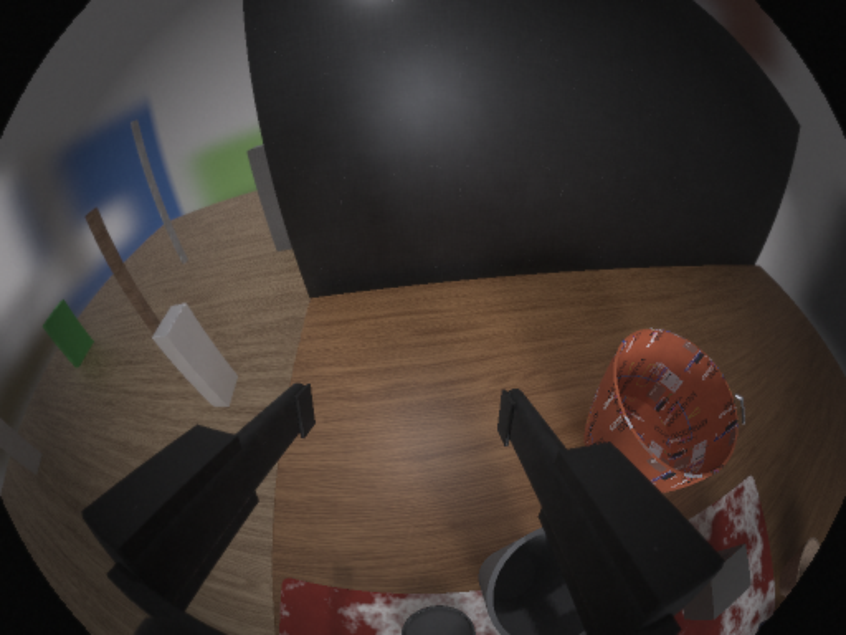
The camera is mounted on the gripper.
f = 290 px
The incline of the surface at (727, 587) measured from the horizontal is 0 deg.
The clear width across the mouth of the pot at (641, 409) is 6 inches.
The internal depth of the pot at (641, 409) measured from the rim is 4 inches.
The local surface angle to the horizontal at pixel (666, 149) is 90 deg.
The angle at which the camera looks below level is 44 deg.
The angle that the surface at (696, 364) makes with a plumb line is 3 deg.
